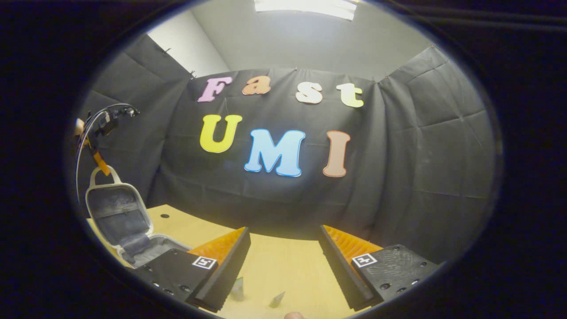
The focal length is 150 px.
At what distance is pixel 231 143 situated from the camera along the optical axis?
830 millimetres

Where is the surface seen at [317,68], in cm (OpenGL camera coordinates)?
(54.5, 175.5, -173.9)

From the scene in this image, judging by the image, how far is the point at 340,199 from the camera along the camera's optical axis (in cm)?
74.5

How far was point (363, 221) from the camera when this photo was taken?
0.695 meters

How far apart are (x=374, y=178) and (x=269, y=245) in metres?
0.718

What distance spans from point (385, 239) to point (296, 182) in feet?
2.187

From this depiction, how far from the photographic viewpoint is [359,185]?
2.409 ft

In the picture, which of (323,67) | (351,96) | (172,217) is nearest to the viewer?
(172,217)

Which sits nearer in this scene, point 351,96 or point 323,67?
point 351,96

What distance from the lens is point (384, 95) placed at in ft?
2.463

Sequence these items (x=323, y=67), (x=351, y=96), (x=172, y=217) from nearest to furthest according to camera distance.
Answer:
(x=172, y=217) → (x=351, y=96) → (x=323, y=67)

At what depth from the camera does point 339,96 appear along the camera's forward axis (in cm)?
81.3

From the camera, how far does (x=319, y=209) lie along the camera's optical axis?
0.746 meters

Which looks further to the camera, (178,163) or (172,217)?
(178,163)

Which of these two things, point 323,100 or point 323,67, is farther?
point 323,67

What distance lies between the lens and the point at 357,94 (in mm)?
810

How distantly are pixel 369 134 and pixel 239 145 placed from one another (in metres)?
0.821

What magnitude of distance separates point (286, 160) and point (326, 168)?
23.3 centimetres

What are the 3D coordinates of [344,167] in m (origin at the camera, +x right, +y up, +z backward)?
(0.351, -0.027, -0.761)

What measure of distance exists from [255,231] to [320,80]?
49.57 inches

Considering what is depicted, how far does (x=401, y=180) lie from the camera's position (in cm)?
56.3

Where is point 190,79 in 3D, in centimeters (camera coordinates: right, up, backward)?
(-98.7, 100.5, -95.2)

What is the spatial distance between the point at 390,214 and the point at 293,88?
1091 millimetres
